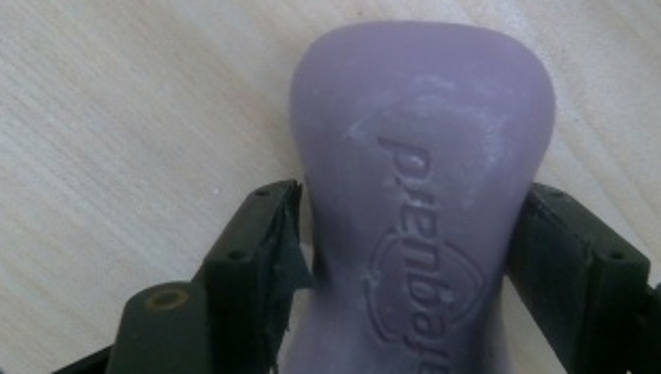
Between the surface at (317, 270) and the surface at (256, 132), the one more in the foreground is the surface at (317, 270).
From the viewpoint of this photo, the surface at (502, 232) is 3.1 inches away.
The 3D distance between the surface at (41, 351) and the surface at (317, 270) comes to 3.9 inches.
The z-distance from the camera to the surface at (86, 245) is 5.0 inches.
